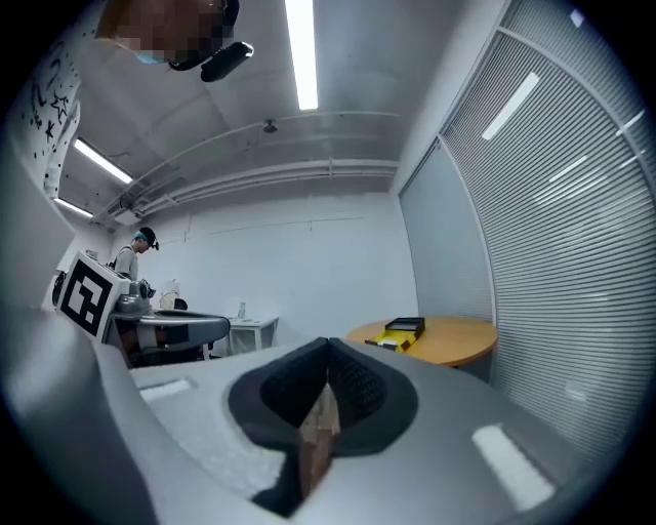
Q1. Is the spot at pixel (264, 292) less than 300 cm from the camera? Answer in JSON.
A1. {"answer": true}

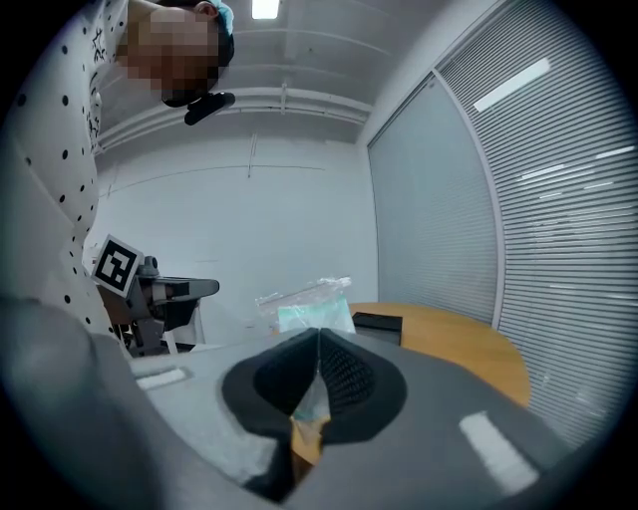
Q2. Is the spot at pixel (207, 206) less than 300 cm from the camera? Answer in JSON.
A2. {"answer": true}

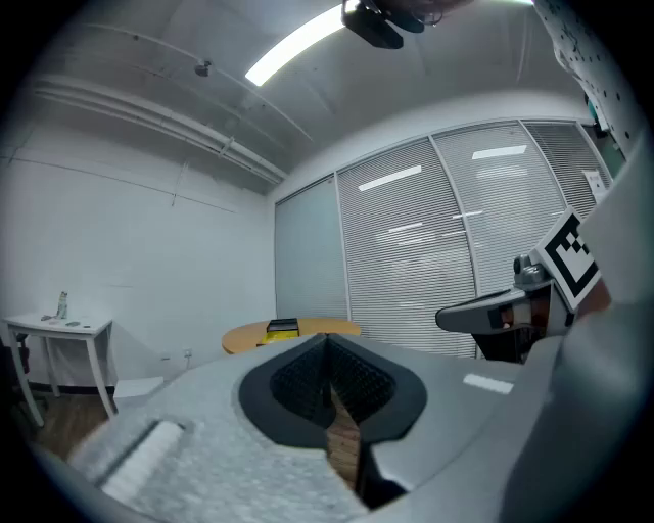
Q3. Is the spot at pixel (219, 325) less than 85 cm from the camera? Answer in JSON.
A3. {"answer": false}

